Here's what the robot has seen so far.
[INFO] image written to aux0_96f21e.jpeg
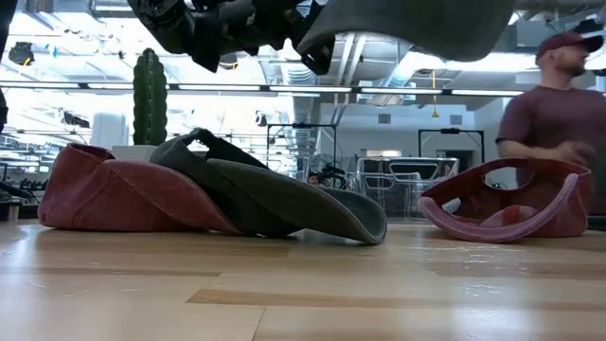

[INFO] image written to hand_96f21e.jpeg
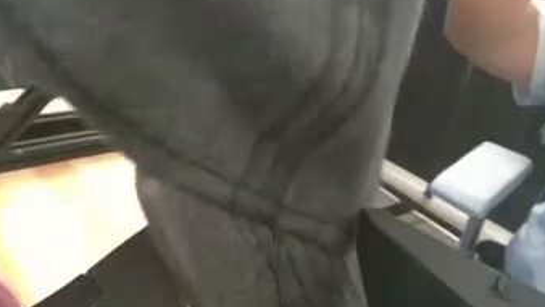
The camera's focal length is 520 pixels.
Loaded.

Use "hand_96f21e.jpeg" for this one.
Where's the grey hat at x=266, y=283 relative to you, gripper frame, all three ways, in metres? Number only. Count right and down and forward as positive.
[0.00, 0.00, -0.01]
